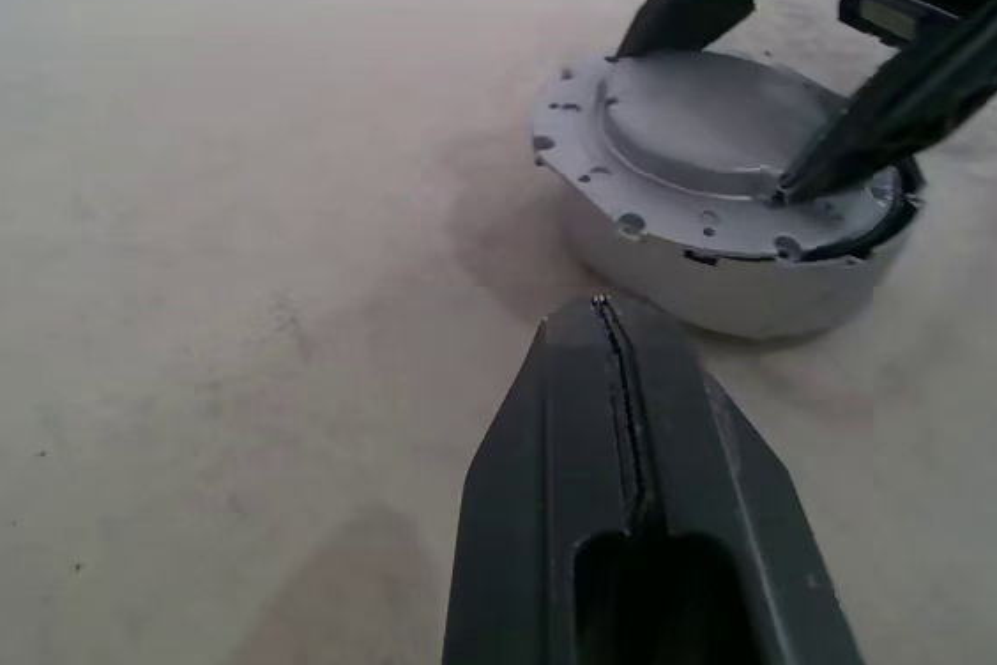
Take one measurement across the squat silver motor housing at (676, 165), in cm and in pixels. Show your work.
Real size ≈ 10.0 cm
Edge pixels: (540, 97), (886, 270)
Size in pixels = sqrt((886 - 540)^2 + (270 - 97)^2) = 387 px
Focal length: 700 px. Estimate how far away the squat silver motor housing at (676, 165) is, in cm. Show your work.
Distance = focal length * real size / size in pixels = 700 * 10.0 / 387 = 18.1 cm
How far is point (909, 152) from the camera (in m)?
0.165
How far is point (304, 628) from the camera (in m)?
0.115
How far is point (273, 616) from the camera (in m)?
0.116
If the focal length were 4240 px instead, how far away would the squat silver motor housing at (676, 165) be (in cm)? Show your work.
Distance = focal length * real size / size in pixels = 4240 * 10.0 / 387 = 109.6 cm
